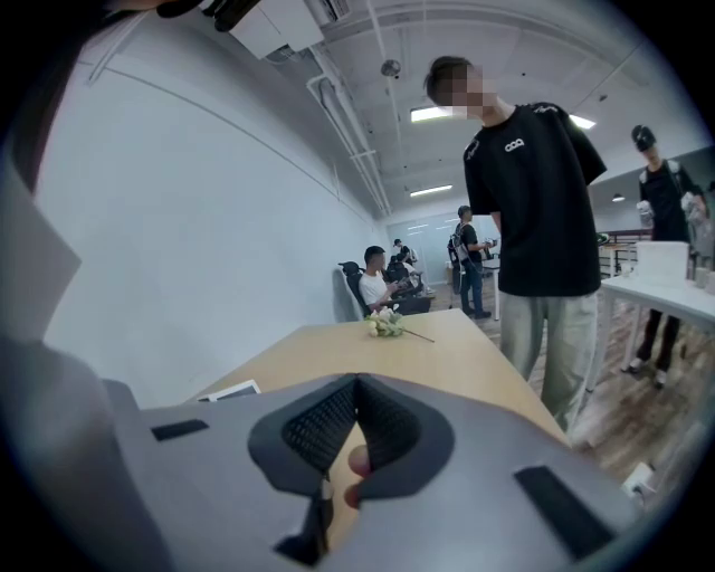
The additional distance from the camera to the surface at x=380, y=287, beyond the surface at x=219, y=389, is one hundred twenty-eight centimetres.
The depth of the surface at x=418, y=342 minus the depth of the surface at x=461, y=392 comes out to twenty-eight centimetres.
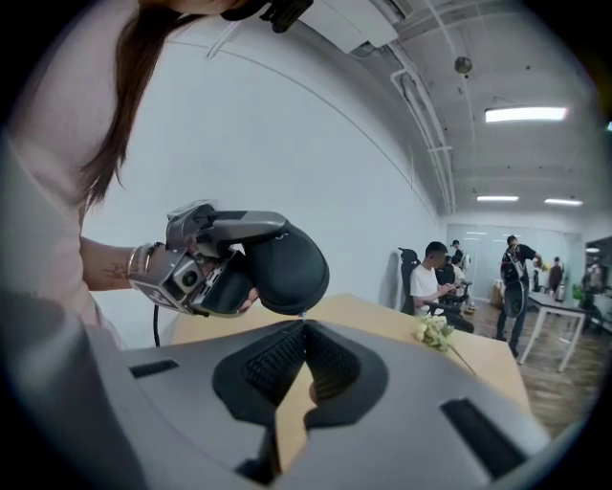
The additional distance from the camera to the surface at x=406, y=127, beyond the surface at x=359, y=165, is seventy-seven centimetres.
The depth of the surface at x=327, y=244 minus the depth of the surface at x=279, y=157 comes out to twenty-three centimetres.
